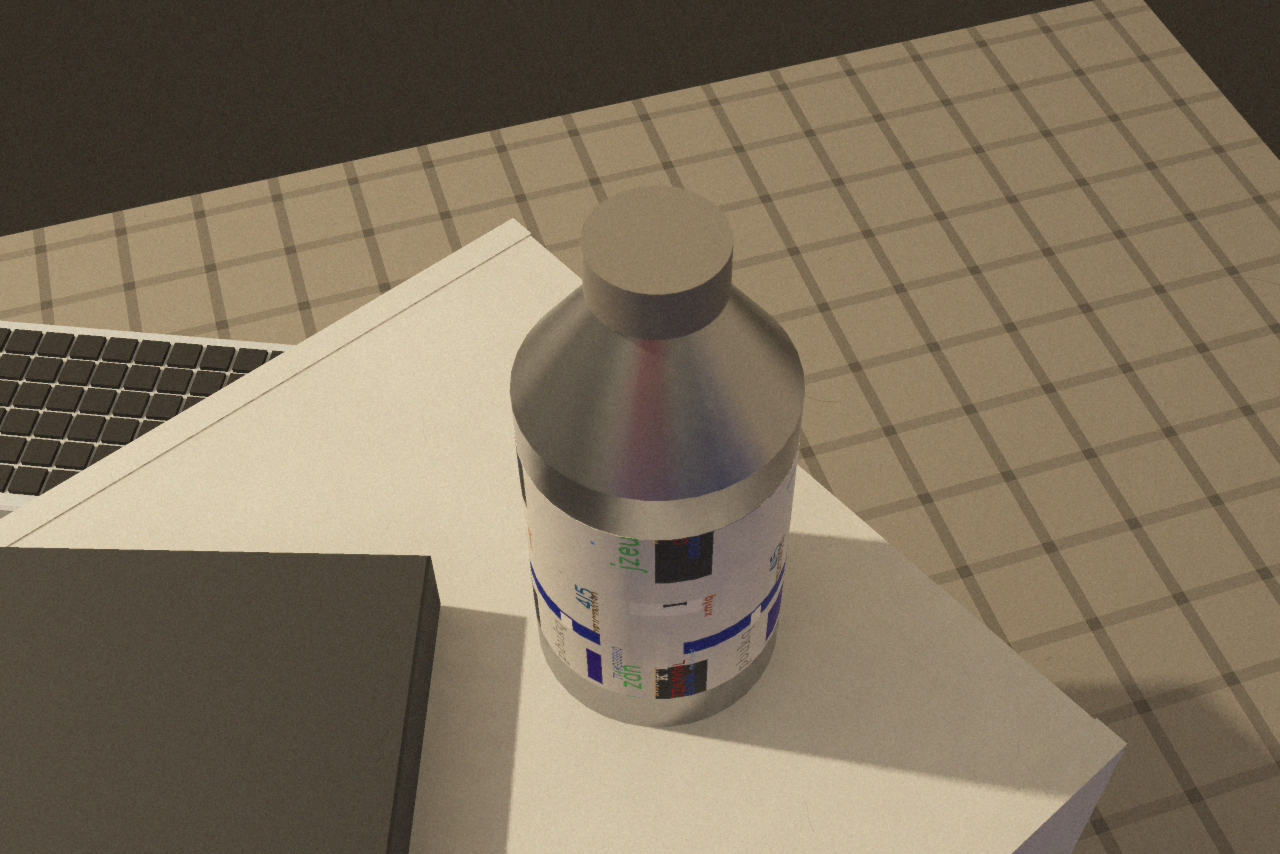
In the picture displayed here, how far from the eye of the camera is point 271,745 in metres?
0.366

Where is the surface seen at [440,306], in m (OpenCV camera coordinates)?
(-0.062, -0.038, 0.486)

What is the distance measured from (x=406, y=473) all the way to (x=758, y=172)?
593 mm

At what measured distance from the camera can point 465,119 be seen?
2279 mm

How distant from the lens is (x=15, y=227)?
2149 mm

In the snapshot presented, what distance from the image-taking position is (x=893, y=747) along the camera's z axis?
0.391 meters

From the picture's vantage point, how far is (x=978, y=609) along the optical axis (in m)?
0.790

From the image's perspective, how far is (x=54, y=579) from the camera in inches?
15.55

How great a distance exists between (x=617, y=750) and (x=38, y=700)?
141mm

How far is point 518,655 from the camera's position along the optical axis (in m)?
0.408

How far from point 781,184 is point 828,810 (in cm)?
65.6

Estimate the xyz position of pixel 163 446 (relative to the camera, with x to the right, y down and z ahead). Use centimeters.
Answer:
(-13.9, 0.6, 45.2)

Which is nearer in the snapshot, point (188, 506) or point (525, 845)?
point (525, 845)

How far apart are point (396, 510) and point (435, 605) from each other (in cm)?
4.0

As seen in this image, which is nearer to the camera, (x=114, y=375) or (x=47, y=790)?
(x=47, y=790)

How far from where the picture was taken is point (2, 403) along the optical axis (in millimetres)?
859

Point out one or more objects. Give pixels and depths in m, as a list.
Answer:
- bottle (657, 465): 0.315 m

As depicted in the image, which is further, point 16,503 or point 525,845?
point 16,503
